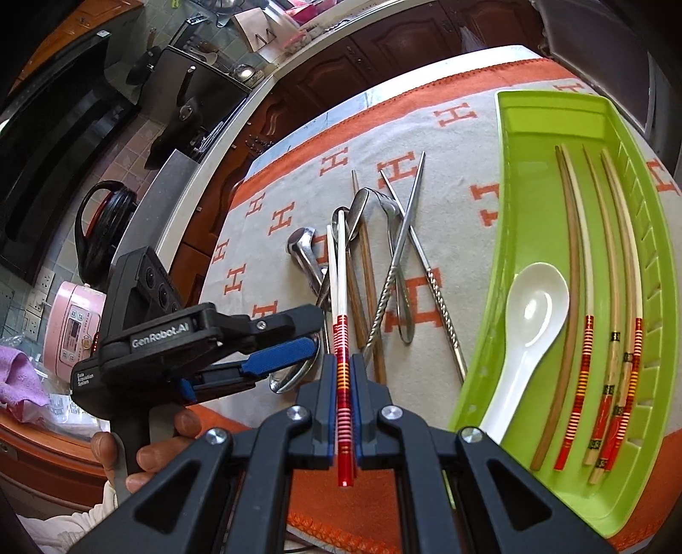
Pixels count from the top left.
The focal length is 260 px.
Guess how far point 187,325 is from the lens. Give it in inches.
4.3 in.

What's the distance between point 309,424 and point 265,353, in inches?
5.1 in.

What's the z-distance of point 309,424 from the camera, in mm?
76 mm.

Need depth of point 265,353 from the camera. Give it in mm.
197 mm.

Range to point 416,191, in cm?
21.7 cm.

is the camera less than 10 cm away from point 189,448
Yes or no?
Yes.

